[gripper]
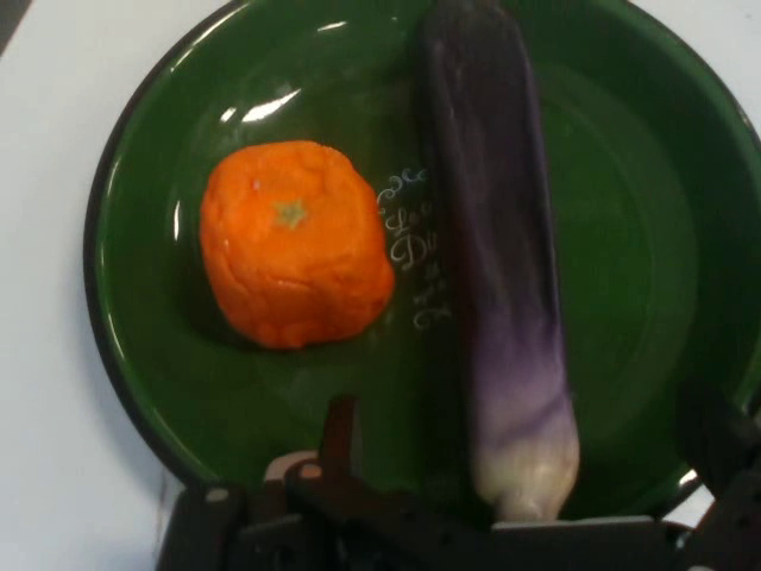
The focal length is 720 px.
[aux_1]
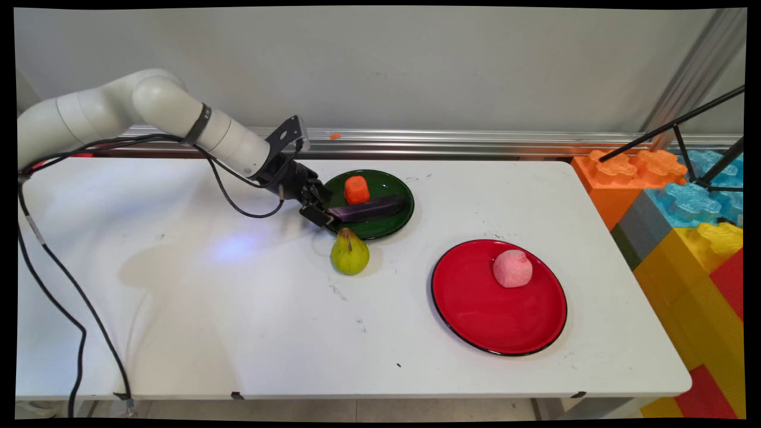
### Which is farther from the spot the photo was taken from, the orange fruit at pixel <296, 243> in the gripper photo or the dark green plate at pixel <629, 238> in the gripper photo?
The dark green plate.

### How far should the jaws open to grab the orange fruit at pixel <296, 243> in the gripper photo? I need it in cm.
5.5 cm.

